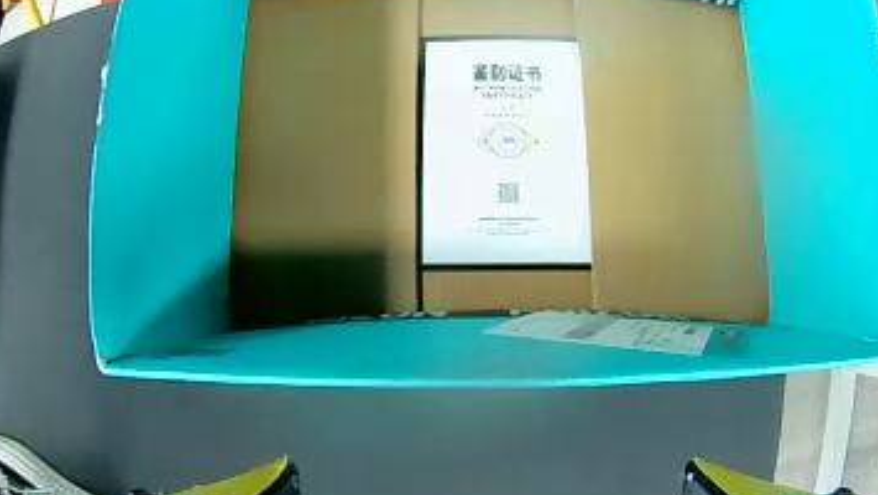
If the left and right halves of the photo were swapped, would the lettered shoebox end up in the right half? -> yes
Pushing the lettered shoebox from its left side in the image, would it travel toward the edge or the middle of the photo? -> the middle
